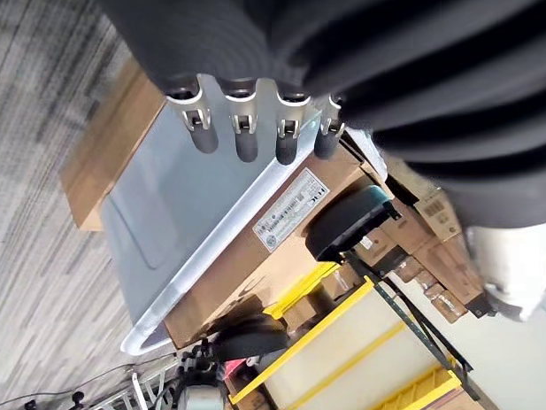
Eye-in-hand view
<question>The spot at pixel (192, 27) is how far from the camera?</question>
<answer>0.064 metres</answer>
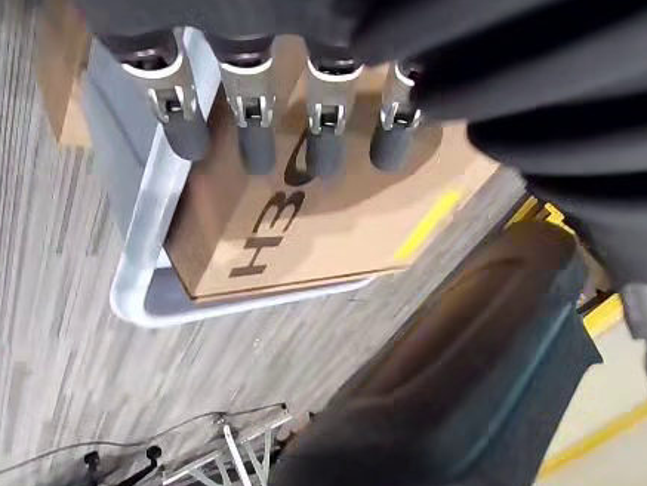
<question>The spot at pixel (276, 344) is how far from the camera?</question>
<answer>1.796 metres</answer>
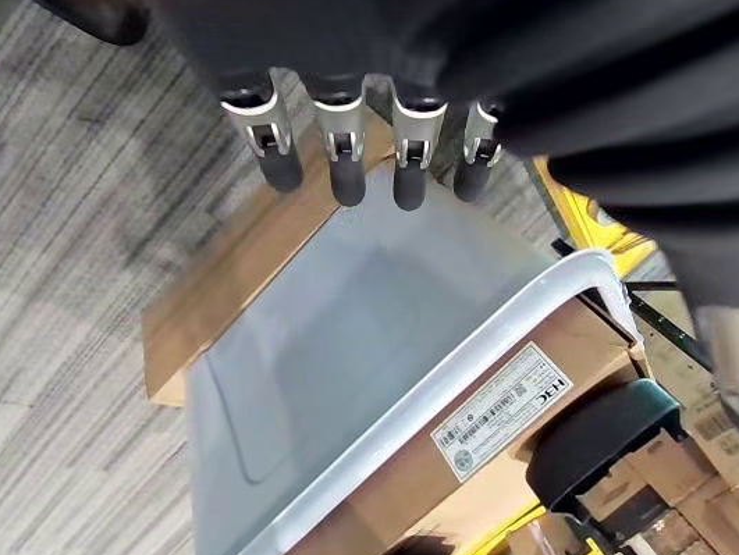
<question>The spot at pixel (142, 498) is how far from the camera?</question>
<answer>1.052 metres</answer>
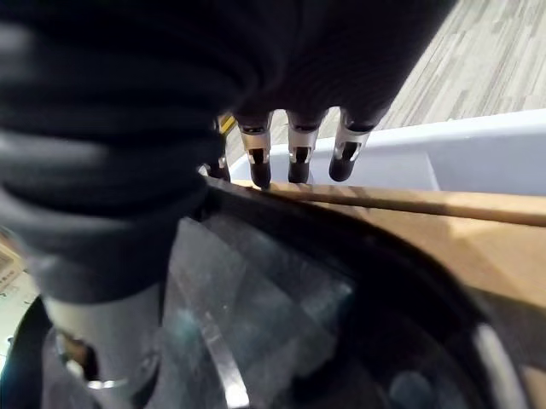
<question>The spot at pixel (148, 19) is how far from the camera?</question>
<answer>0.044 metres</answer>
